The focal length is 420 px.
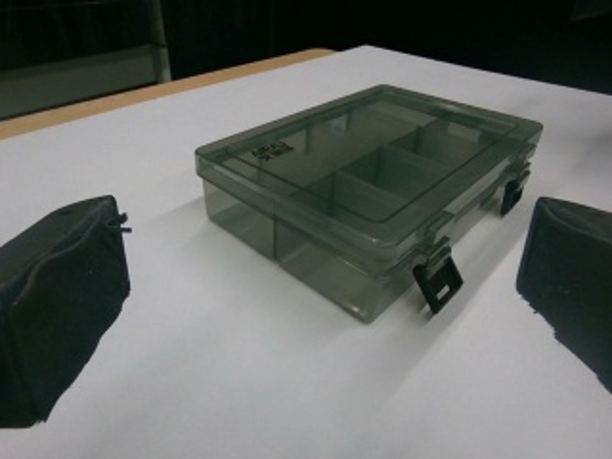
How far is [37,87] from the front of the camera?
1.52m

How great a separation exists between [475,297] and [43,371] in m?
0.21

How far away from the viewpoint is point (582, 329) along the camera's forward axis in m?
0.07

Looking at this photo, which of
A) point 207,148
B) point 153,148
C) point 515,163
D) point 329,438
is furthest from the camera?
point 153,148

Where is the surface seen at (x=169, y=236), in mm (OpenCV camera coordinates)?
(-83, 4, 249)

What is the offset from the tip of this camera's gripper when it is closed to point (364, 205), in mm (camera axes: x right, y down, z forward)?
(23, -14, 102)

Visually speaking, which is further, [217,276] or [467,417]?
[217,276]

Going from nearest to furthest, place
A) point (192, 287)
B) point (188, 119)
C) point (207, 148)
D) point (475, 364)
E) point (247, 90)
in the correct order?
1. point (475, 364)
2. point (192, 287)
3. point (207, 148)
4. point (188, 119)
5. point (247, 90)

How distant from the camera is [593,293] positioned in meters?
0.07

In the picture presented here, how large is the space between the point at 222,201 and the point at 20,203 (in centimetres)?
14.2

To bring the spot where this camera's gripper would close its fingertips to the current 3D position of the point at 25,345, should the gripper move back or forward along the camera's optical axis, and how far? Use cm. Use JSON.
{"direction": "back", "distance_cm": 5.3}

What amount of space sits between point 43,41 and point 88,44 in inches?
6.61

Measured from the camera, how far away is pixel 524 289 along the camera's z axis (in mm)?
85

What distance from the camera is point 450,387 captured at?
0.18m

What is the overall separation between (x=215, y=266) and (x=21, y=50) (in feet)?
5.53

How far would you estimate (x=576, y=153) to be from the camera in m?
0.39

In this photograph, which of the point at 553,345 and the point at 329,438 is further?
the point at 553,345

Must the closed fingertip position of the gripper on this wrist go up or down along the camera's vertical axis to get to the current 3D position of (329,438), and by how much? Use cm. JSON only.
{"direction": "down", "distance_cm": 7.6}

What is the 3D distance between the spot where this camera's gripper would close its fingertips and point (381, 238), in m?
0.07

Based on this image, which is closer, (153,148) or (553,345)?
(553,345)

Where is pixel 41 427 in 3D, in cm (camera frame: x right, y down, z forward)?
(-9.8, 7.4, 15.0)

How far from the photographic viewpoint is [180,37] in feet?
5.90

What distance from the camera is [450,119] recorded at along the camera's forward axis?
1.070ft

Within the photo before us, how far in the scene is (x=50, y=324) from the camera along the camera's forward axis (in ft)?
0.21

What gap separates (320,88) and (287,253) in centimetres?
33.9

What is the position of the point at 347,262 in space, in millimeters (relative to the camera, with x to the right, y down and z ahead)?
(18, 15, 184)
